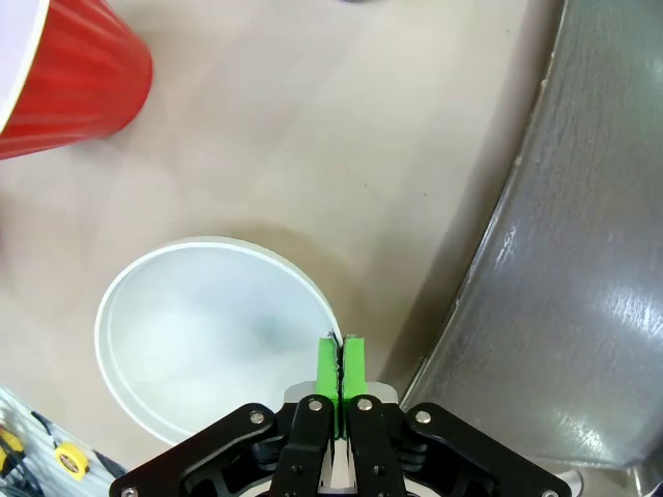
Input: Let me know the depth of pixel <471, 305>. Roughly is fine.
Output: 186 mm
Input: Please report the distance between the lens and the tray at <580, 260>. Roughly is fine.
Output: 177 mm
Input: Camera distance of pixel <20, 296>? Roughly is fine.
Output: 206 mm
